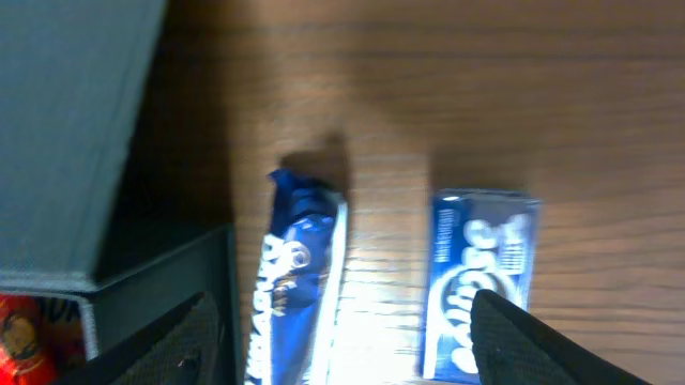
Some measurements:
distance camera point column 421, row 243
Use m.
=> It's 0.154 m away.
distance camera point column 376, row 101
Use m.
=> It's 0.149 m away.
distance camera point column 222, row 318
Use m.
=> It's 0.157 m away.
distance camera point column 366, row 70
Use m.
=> It's 0.147 m away.
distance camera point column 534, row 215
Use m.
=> It's 0.125 m away.
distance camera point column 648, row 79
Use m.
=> It's 0.134 m away.
